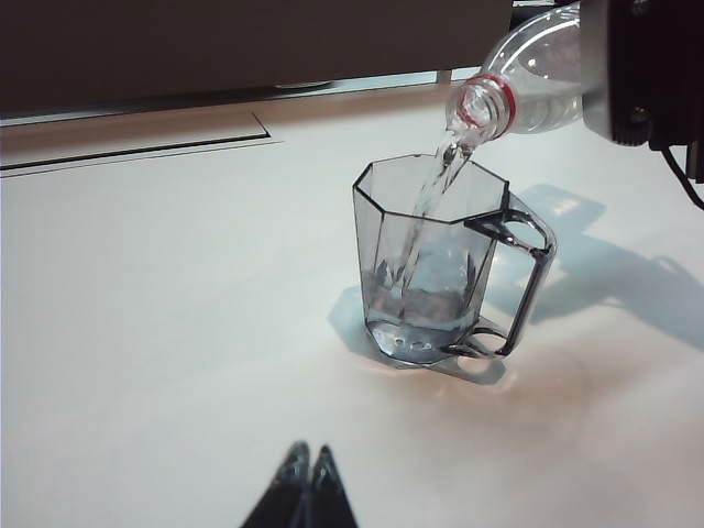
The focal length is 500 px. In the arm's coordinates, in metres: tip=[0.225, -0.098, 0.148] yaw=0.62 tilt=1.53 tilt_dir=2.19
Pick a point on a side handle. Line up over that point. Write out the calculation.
Side handle: pixel (536, 274)
Spot straight below the gripper: below the picture
Offset right in the picture ~ 0.090 m
Offset up in the picture ~ 0.140 m
Picture right, in the arm's axes = (cos(yaw), sin(yaw)) = (cos(0.62), sin(0.62)) = (0.814, 0.581)
Picture up, in the arm's axes = (-sin(yaw), cos(yaw)) = (-0.581, 0.814)
Move = offset right * picture right + offset up * picture up = 0.090 * (0.814, 0.581) + 0.140 * (-0.581, 0.814) = (-0.008, 0.166) m
Target = tip + move = (0.225, -0.098) + (-0.008, 0.166) = (0.217, 0.068) m
Distance to move = sqrt((-0.008)**2 + 0.166**2) = 0.166 m
Already lined up (within 0.02 m)? 0.166 >= 0.02, so no
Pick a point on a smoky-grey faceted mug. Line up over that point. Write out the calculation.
Smoky-grey faceted mug: pixel (440, 265)
Spot straight below the gripper: below the picture
Offset right in the picture ~ 0.047 m
Offset up in the picture ~ 0.153 m
Picture right, in the arm's axes = (cos(yaw), sin(yaw)) = (cos(0.62), sin(0.62)) = (0.814, 0.581)
Picture up, in the arm's axes = (-sin(yaw), cos(yaw)) = (-0.581, 0.814)
Move = offset right * picture right + offset up * picture up = 0.047 * (0.814, 0.581) + 0.153 * (-0.581, 0.814) = (-0.051, 0.152) m
Target = tip + move = (0.225, -0.098) + (-0.051, 0.152) = (0.174, 0.054) m
Distance to move = sqrt((-0.051)**2 + 0.152**2) = 0.160 m
Already lined up (within 0.02 m)? 0.160 >= 0.02, so no
